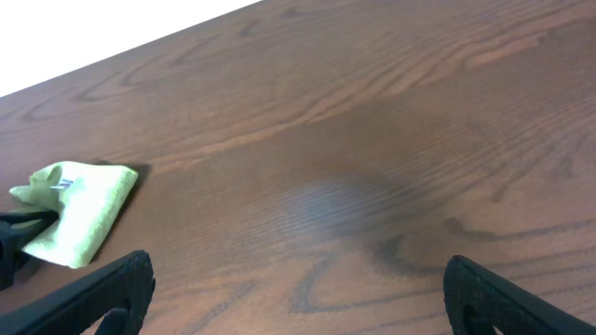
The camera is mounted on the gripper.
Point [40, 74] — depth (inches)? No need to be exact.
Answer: 25
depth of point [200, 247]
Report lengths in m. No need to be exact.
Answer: 0.35
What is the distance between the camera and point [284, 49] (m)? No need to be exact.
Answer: 0.50
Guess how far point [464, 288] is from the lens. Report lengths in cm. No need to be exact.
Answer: 8
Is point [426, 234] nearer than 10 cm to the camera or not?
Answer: Nope
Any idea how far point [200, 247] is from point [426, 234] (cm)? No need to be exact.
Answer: 25
